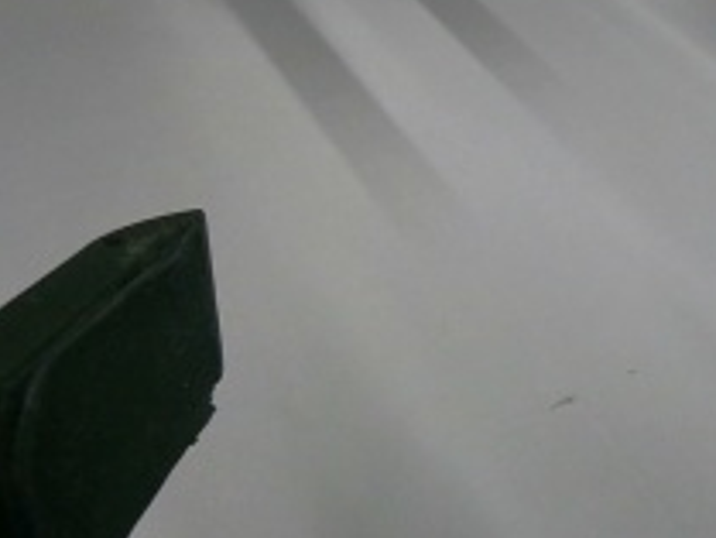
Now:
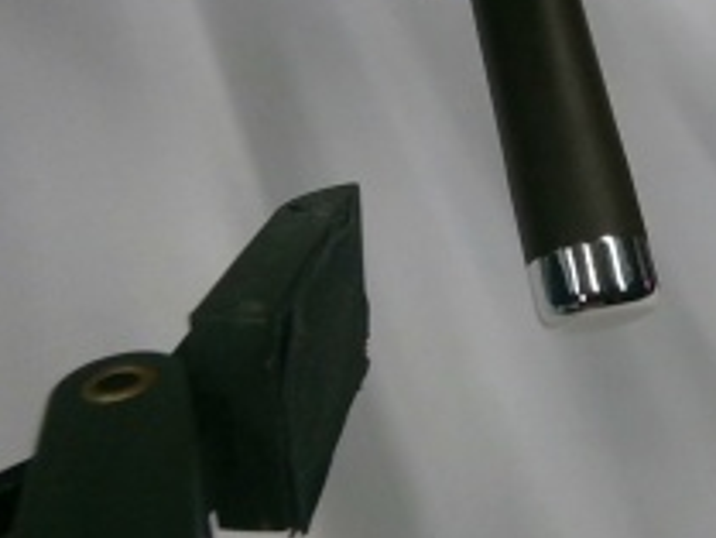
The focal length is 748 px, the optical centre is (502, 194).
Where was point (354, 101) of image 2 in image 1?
[356, 7]
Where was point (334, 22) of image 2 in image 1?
out of view
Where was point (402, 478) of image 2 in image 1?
[442, 224]
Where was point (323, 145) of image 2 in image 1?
[338, 35]
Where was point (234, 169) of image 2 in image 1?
[270, 56]
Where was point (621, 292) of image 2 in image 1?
moved
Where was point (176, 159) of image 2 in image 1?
[222, 54]
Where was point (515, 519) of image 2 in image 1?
[537, 240]
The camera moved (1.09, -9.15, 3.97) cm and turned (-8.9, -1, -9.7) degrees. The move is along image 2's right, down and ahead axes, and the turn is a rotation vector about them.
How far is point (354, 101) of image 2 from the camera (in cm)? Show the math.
Same point in image 1: (356, 7)
Lens distortion: small
With the camera's turn undone = (356, 7) rotated by (8.9, 1, 9.7) degrees = (407, -144)
Disparity in y = -144 - 101 = -245 px
Pixels from centre = -144 - 194 = -338 px
Depth = (focal length × move down - pixels from centre × move ahead) / disparity = (748 × (-9.15) - (-338) × 3.97) / (-245) = (-6844.2 - (-1341.86)) / (-245) = -5502.34 / (-245) = 22.5 cm
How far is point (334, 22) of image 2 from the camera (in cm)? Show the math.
Same point in image 1: out of view, so can't triangulate
Depth by eye ≈ 24.0 cm
